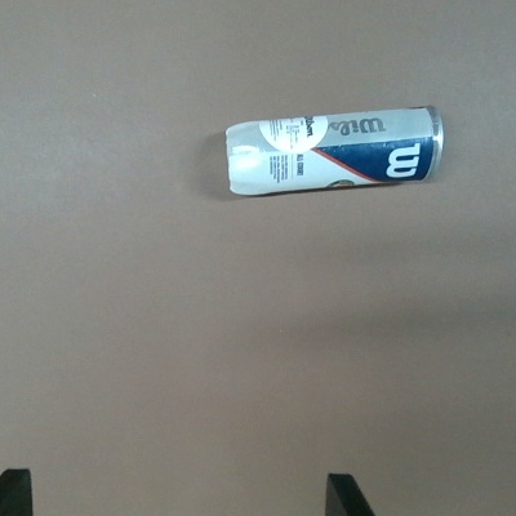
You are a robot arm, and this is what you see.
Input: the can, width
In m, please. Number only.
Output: 0.072
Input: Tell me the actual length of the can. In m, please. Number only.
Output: 0.214
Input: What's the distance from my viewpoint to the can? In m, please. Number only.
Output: 0.497
